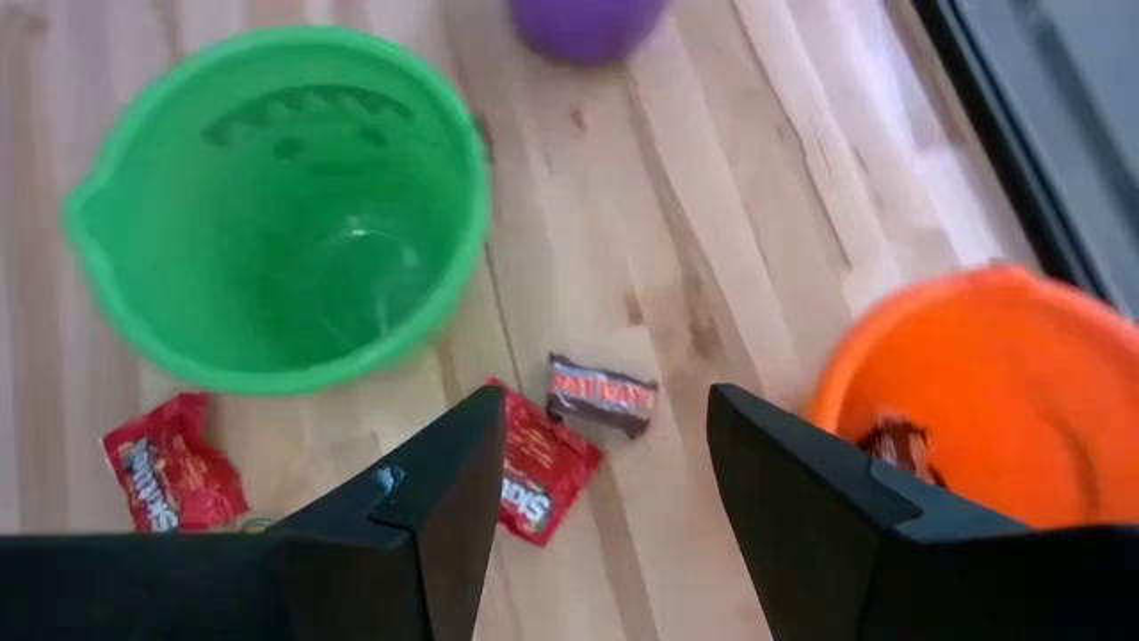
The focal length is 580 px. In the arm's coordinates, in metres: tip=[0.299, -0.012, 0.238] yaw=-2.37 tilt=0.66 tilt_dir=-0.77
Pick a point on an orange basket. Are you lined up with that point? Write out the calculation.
Orange basket: at (990, 355)
Spot straight below the gripper: (593, 470)
Error right in the image ≈ 0.190 m
Error up in the image ≈ 0.051 m
Image right, in the arm's axes = (cos(yaw), sin(yaw)) = (cos(-2.37), sin(-2.37)) = (-0.717, -0.697)
Image up, in the arm's axes = (-sin(yaw), cos(yaw)) = (0.697, -0.717)
Move = error right × image right + error up × image up = 0.190 × (-0.717, -0.697) + 0.051 × (0.697, -0.717) = (-0.101, -0.169) m
Goal = tip + move = (0.299, -0.012) + (-0.101, -0.169) = (0.198, -0.181) m
Distance to move = √((-0.101)² + (-0.169)²) = 0.197 m
Lined up (within 0.02 m)? 0.197 ≥ 0.02, so no
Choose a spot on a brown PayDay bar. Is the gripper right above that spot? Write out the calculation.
Brown PayDay bar: at (602, 397)
Spot straight below the gripper: (593, 470)
Error right in the image ≈ 0.005 m
Error up in the image ≈ 0.040 m
Image right, in the arm's axes = (cos(yaw), sin(yaw)) = (cos(-2.37), sin(-2.37)) = (-0.717, -0.697)
Image up, in the arm's axes = (-sin(yaw), cos(yaw)) = (0.697, -0.717)
Move = error right × image right + error up × image up = 0.005 × (-0.717, -0.697) + 0.040 × (0.697, -0.717) = (0.024, -0.032) m
Goal = tip + move = (0.299, -0.012) + (0.024, -0.032) = (0.323, -0.044) m
Distance to move = √(0.024² + (-0.032)²) = 0.040 m
Lined up (within 0.02 m)? 0.040 ≥ 0.02, so no
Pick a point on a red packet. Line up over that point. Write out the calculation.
Red packet: at (180, 479)
Spot straight below the gripper: (593, 470)
Error right in the image ≈ -0.230 m
Error up in the image ≈ -0.008 m
Image right, in the arm's axes = (cos(yaw), sin(yaw)) = (cos(-2.37), sin(-2.37)) = (-0.717, -0.697)
Image up, in the arm's axes = (-sin(yaw), cos(yaw)) = (0.697, -0.717)
Move = error right × image right + error up × image up = -0.230 × (-0.717, -0.697) + (-0.008) × (0.697, -0.717) = (0.159, 0.166) m
Goal = tip + move = (0.299, -0.012) + (0.159, 0.166) = (0.458, 0.154) m
Distance to move = √(0.159² + 0.166²) = 0.230 m
Lined up to begin with (within 0.02 m)? 0.230 ≥ 0.02, so no
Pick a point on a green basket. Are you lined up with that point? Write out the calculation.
Green basket: at (274, 219)
Spot straight below the gripper: (593, 470)
Error right in the image ≈ -0.187 m
Error up in the image ≈ 0.139 m
Image right, in the arm's axes = (cos(yaw), sin(yaw)) = (cos(-2.37), sin(-2.37)) = (-0.717, -0.697)
Image up, in the arm's axes = (-sin(yaw), cos(yaw)) = (0.697, -0.717)
Move = error right × image right + error up × image up = -0.187 × (-0.717, -0.697) + 0.139 × (0.697, -0.717) = (0.231, 0.031) m
Goal = tip + move = (0.299, -0.012) + (0.231, 0.031) = (0.530, 0.019) m
Distance to move = √(0.231² + 0.031²) = 0.233 m
Lined up (within 0.02 m)? 0.233 ≥ 0.02, so no
